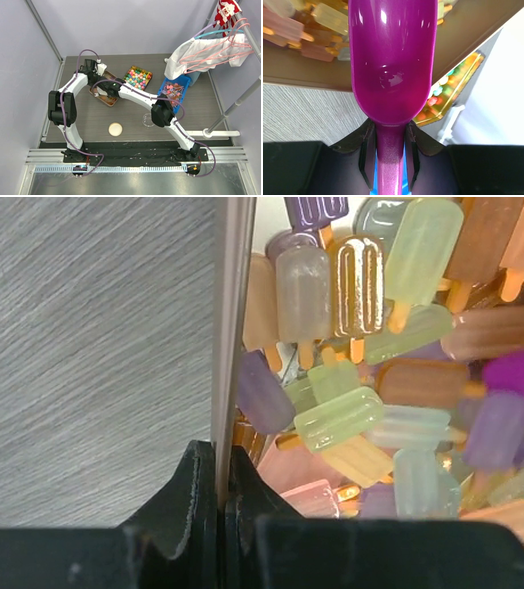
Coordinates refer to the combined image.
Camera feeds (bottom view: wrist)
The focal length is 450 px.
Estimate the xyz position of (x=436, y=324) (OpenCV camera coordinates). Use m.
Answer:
(0.056, -0.022, 0.147)

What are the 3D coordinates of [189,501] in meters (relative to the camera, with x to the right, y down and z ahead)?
(-0.015, 0.022, 0.091)

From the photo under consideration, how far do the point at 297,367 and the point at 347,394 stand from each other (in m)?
0.020

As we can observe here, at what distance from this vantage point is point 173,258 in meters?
0.199

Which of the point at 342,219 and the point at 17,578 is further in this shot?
the point at 342,219

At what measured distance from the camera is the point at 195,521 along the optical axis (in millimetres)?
80

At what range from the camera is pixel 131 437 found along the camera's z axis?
0.235 metres

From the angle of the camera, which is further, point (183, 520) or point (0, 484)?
point (0, 484)

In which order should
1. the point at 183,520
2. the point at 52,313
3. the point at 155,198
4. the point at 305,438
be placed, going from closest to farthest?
the point at 183,520
the point at 305,438
the point at 155,198
the point at 52,313

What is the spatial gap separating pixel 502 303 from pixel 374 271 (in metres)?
0.043

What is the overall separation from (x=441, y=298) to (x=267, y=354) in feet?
0.189

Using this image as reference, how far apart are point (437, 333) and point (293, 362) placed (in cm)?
4.7

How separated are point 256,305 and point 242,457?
0.051 m

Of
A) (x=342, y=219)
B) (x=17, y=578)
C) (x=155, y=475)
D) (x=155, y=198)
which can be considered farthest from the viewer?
(x=155, y=475)

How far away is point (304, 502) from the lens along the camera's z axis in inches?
6.99

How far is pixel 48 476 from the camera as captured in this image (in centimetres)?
25.5

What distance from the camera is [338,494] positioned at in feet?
0.575

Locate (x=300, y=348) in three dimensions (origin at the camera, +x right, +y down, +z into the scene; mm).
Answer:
(13, -15, 151)

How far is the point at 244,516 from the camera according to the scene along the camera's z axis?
83 mm

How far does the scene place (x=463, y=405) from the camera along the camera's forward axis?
0.159 m

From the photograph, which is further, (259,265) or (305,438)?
(305,438)

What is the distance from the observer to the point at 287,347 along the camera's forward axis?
152 millimetres
